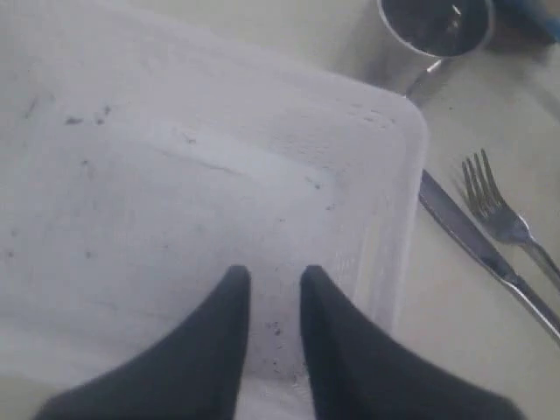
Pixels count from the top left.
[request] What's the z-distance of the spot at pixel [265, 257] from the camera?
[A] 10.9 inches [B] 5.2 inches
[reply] [A]
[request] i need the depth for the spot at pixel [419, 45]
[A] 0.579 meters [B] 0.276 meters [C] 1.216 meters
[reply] [B]
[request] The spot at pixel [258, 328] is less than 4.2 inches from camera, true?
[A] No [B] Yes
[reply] [A]
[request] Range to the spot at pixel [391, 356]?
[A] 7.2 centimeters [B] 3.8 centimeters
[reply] [A]
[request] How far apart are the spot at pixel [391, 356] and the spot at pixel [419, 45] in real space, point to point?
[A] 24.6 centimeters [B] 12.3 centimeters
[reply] [A]
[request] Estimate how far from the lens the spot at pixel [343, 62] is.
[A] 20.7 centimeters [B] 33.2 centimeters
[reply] [B]
